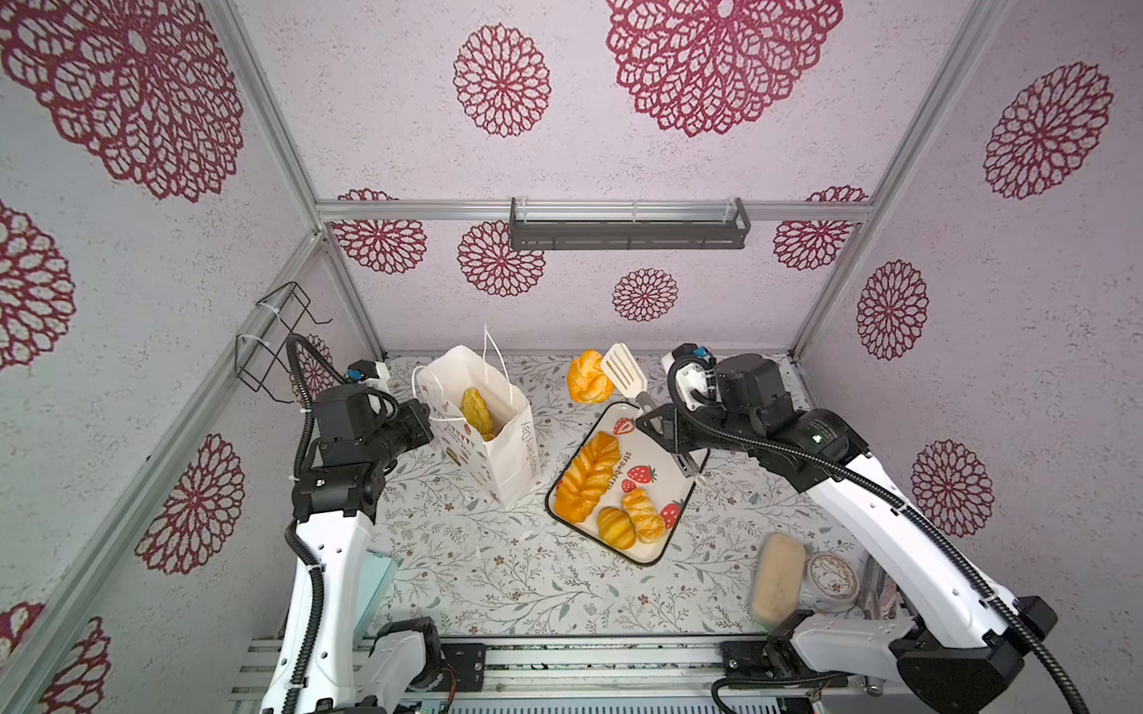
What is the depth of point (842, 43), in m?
0.74
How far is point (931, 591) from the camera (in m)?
0.41
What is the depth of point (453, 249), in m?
1.04
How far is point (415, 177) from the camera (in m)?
0.91
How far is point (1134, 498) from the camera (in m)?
0.54
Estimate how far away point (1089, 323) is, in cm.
58.3
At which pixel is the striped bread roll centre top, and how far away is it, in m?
(477, 415), 0.955 m
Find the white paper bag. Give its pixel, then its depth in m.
(471, 402), 0.963 m
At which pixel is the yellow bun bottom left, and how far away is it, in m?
(616, 528), 0.872 m
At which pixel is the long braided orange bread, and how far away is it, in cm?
(584, 484), 95.5 cm
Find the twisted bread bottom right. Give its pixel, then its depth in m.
(649, 525), 0.882 m
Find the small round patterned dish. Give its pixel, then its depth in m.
(835, 588), 0.846 m
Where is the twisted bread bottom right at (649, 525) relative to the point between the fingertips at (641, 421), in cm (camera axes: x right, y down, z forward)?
4.7, 21.9, 19.2
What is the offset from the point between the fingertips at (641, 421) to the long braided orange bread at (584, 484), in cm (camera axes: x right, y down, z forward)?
-8.0, 15.0, 26.5
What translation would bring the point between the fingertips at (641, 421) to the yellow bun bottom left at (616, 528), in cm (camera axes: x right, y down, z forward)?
-2.0, 22.1, 18.3
